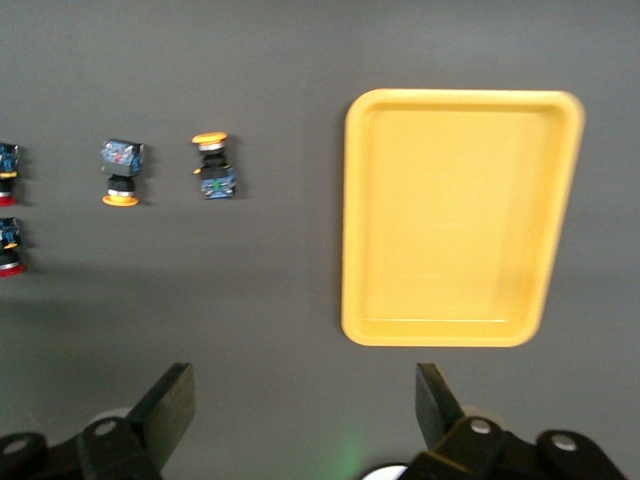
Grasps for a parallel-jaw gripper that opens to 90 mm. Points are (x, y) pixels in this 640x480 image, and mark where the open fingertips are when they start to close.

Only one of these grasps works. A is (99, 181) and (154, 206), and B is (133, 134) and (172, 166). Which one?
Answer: A

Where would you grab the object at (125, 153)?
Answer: [[100, 192], [152, 154]]

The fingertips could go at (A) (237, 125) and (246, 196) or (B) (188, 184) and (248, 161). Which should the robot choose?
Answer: B

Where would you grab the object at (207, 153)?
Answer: [[194, 167], [239, 163]]

